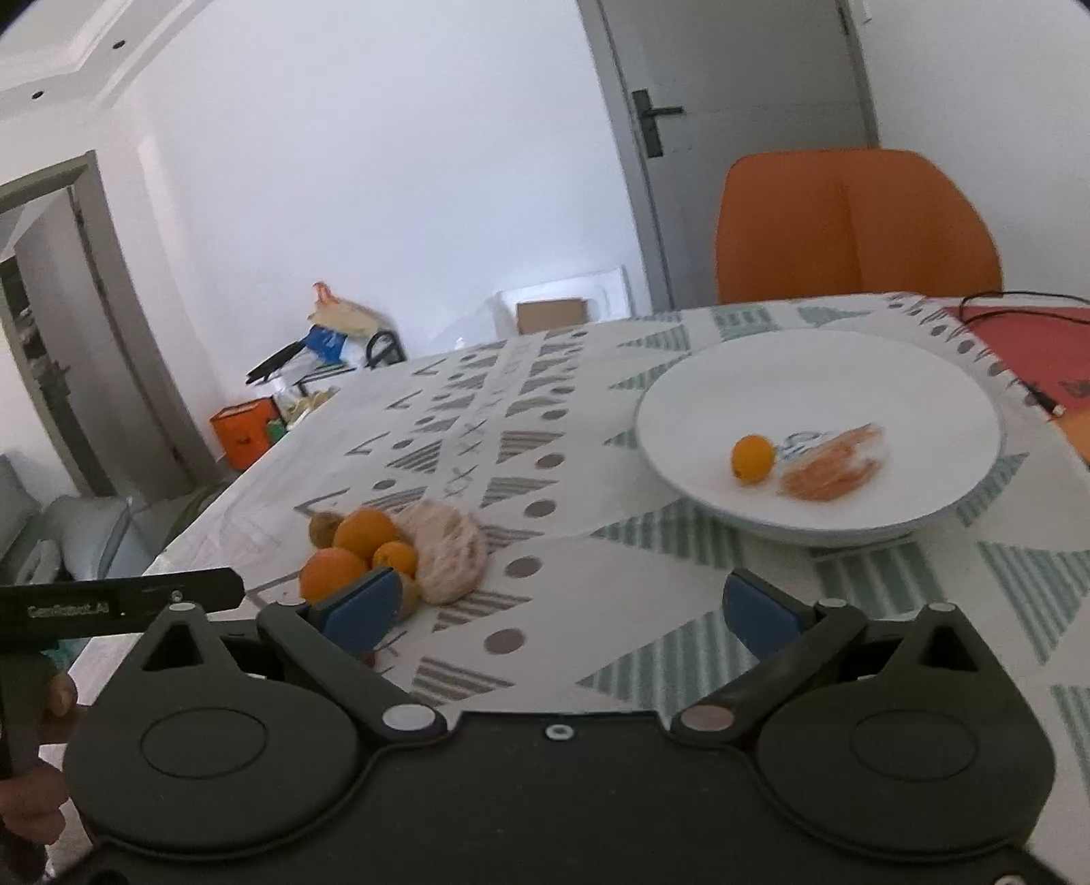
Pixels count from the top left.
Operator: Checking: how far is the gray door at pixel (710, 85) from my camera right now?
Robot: Approximately 124.9 cm.
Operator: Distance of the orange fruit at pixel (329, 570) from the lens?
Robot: Approximately 23.6 cm.
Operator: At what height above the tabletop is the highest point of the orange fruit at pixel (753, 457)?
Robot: Approximately 2.9 cm.
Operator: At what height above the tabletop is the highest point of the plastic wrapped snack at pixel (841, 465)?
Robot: Approximately 2.5 cm.
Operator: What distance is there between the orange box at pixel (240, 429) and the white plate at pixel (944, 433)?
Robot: Approximately 267.1 cm.
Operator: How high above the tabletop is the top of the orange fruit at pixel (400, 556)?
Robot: Approximately 2.0 cm.
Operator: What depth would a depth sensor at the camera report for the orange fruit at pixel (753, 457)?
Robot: Approximately 24.2 cm.
